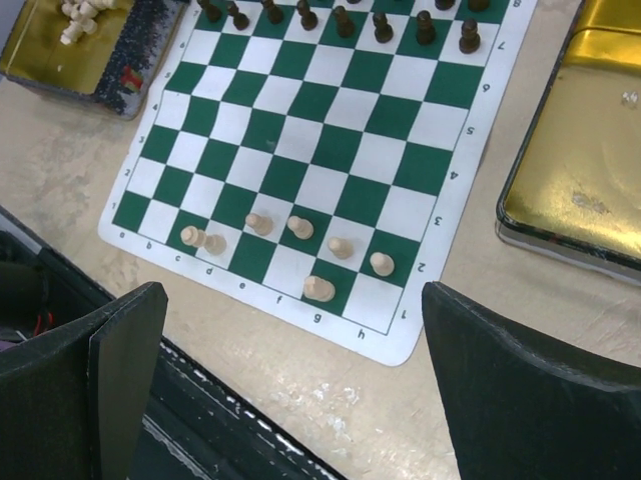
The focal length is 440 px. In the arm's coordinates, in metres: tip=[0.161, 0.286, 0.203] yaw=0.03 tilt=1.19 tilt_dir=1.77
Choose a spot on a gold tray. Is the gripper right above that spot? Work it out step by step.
Gold tray: at (606, 200)
Where the gripper would land: (393, 330)
Offset right in the image ≈ 0.146 m
Offset up in the image ≈ 0.081 m
Image right, in the arm's axes = (cos(yaw), sin(yaw)) = (cos(0.03), sin(0.03)) = (1.000, 0.030)
Image up, in the arm's axes = (-sin(yaw), cos(yaw)) = (-0.030, 1.000)
Move = offset right * image right + offset up * image up = 0.146 * (1.000, 0.030) + 0.081 * (-0.030, 1.000) = (0.144, 0.085) m
New position = tip + move = (0.161, 0.286) + (0.144, 0.085) = (0.305, 0.371) m
Length of the move = sqrt(0.144^2 + 0.085^2) = 0.167 m
Lined up (within 0.02 m)? 0.167 >= 0.02, so no
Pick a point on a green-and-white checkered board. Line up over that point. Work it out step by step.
Green-and-white checkered board: at (314, 125)
Where the gripper would land: (393, 330)
Offset right in the image ≈ -0.057 m
Offset up in the image ≈ 0.177 m
Image right, in the arm's axes = (cos(yaw), sin(yaw)) = (cos(0.03), sin(0.03)) = (1.000, 0.030)
Image up, in the arm's axes = (-sin(yaw), cos(yaw)) = (-0.030, 1.000)
Move = offset right * image right + offset up * image up = -0.057 * (1.000, 0.030) + 0.177 * (-0.030, 1.000) = (-0.062, 0.175) m
New position = tip + move = (0.161, 0.286) + (-0.062, 0.175) = (0.099, 0.461) m
Length of the move = sqrt((-0.062)^2 + 0.175^2) = 0.186 m
Lined up before the move (within 0.02 m)? 0.186 >= 0.02, so no
